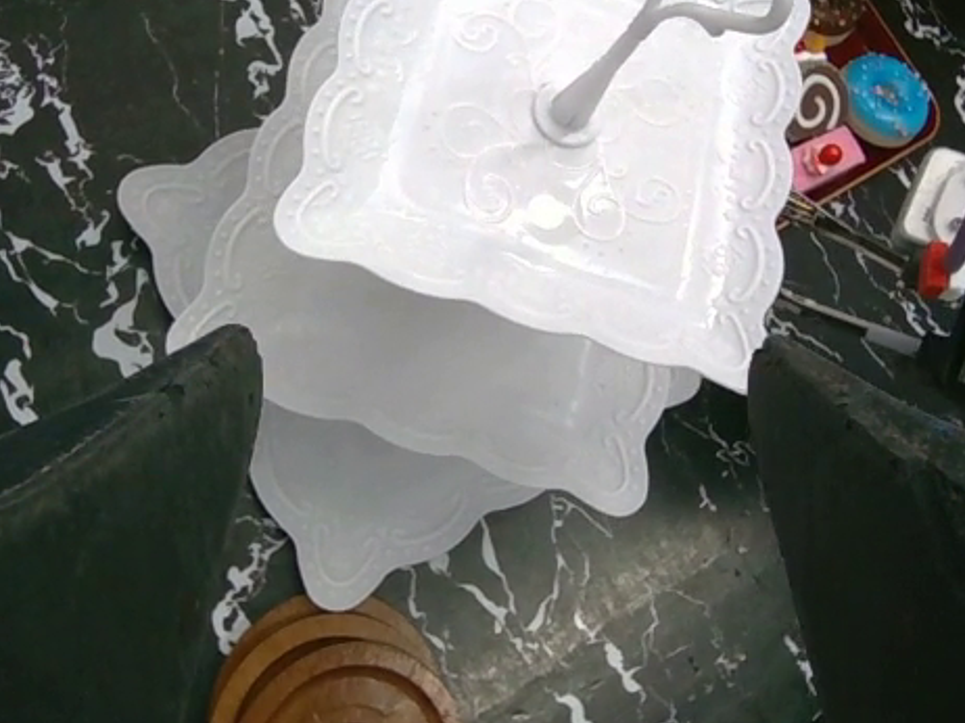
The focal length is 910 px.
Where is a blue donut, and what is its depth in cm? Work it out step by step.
Location: (890, 97)
Endpoints: (887, 55), (887, 145)
Size in pixels = 145 - 55 = 90 px
Actual size ≈ 6.1 cm
Distance = focal length * actual size / size in pixels = 910 * 6.1 / 90 = 61.7 cm
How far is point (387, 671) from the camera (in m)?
0.418
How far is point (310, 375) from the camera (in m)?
0.340
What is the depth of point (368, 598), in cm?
44.3
